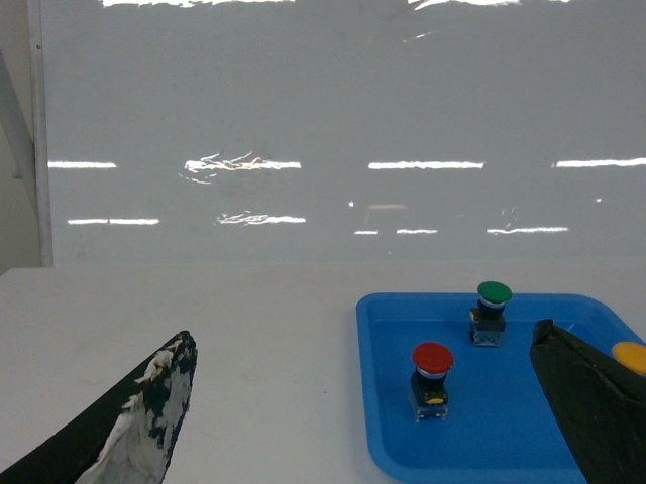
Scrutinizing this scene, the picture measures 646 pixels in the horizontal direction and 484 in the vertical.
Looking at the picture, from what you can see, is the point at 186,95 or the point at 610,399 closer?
the point at 610,399

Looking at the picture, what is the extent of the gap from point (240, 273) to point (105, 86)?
14.30 inches

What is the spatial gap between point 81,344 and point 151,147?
0.32 m

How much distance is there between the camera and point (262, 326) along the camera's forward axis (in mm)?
527

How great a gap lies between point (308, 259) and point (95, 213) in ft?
1.16

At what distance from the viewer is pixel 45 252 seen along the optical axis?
0.66 m

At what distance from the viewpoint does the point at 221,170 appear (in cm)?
66.3

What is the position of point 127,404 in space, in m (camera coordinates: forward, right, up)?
(0.071, -0.036, -0.027)

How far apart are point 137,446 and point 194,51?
0.68 m

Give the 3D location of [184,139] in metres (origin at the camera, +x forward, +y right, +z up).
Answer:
(0.653, -0.236, 0.180)

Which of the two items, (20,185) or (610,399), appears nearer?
(610,399)

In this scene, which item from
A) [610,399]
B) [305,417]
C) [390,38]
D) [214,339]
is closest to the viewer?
[610,399]

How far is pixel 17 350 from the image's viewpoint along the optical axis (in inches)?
19.28

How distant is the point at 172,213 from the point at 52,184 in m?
0.19

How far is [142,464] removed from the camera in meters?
0.07

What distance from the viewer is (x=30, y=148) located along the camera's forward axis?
0.64m

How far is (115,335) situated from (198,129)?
33.8 centimetres

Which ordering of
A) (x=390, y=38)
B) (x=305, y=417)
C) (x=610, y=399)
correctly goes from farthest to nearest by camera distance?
(x=390, y=38) > (x=305, y=417) > (x=610, y=399)

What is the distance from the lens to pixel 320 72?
2.112 feet

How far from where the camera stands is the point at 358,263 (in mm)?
672

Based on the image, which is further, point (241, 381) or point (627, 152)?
point (627, 152)

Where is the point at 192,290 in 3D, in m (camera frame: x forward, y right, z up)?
(0.601, -0.205, -0.059)

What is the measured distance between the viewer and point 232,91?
2.117ft
